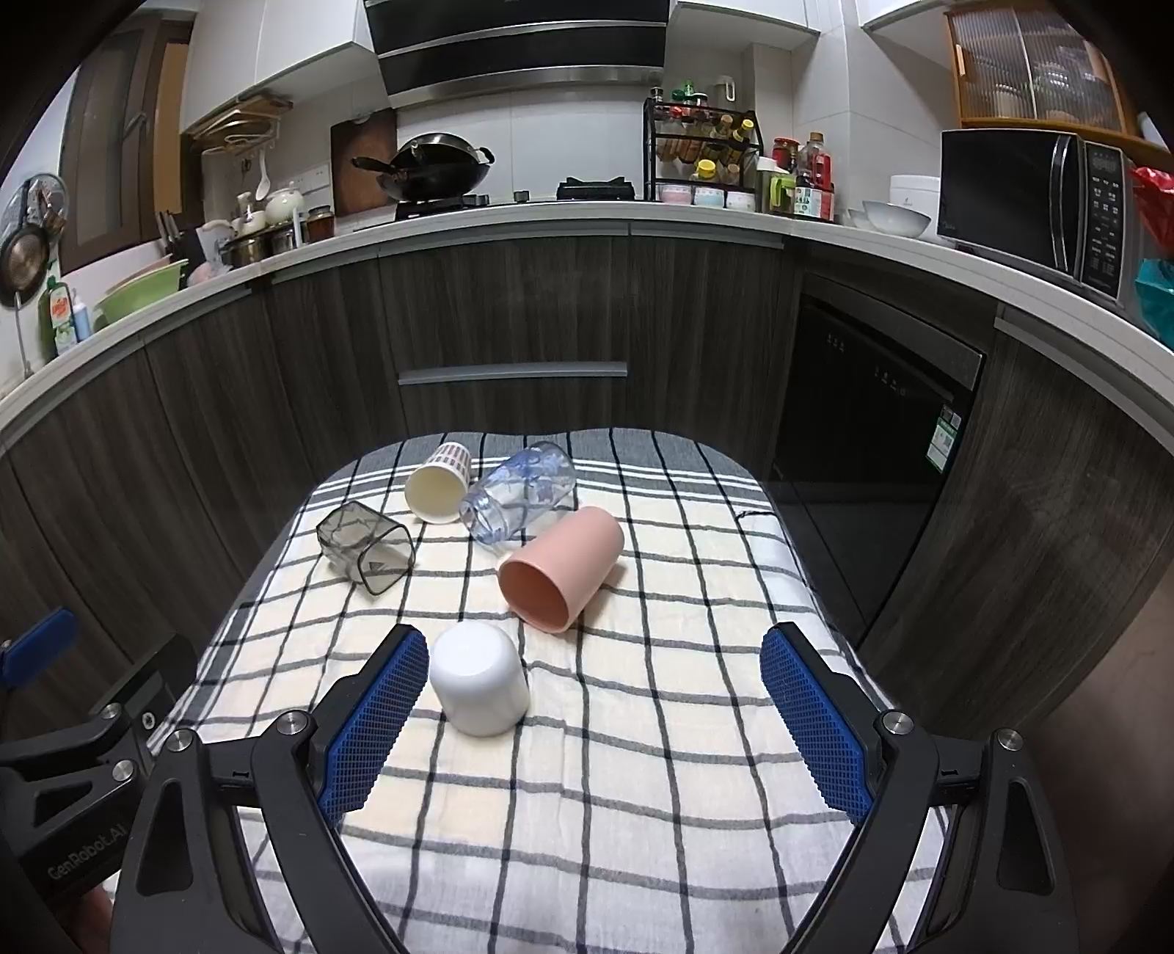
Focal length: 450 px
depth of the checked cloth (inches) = 10
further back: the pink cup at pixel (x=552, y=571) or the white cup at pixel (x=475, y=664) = pink cup
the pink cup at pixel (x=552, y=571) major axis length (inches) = 5
